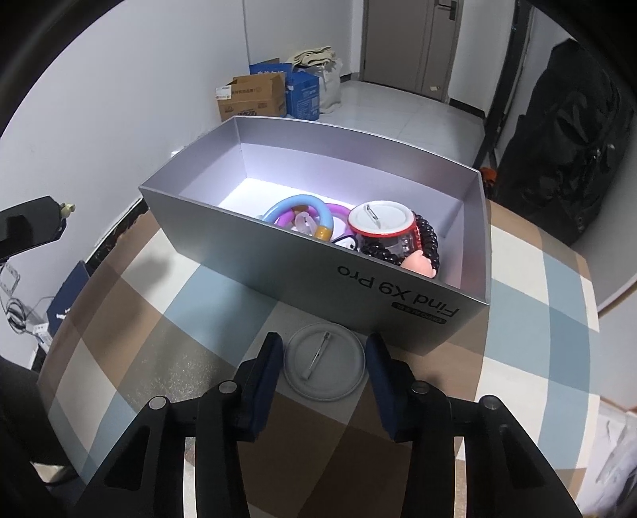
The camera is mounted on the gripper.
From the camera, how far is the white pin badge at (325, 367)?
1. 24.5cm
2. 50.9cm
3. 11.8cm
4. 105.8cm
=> 3
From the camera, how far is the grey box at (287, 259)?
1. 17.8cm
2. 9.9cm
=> 2
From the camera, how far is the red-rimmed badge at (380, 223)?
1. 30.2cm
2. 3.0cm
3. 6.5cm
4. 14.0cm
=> 4
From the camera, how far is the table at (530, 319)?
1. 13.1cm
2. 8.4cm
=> 1
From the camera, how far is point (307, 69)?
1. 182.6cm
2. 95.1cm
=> 2
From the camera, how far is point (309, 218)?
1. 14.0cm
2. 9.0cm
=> 1
